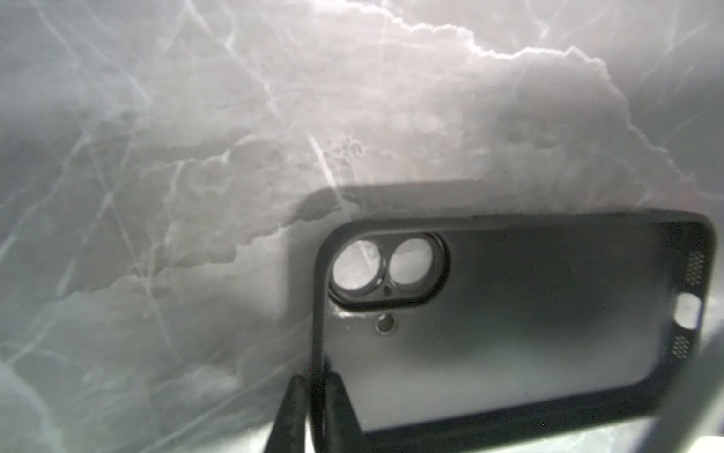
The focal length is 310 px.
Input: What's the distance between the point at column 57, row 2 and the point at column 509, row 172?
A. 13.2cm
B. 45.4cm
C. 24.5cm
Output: A
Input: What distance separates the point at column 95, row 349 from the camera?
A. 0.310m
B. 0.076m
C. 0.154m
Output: B
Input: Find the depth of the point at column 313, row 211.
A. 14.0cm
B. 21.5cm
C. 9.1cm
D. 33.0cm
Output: C
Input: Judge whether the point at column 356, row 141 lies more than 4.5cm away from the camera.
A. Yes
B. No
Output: A
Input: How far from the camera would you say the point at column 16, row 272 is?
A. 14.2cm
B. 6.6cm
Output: B
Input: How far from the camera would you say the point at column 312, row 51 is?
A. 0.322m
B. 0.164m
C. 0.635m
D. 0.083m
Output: D
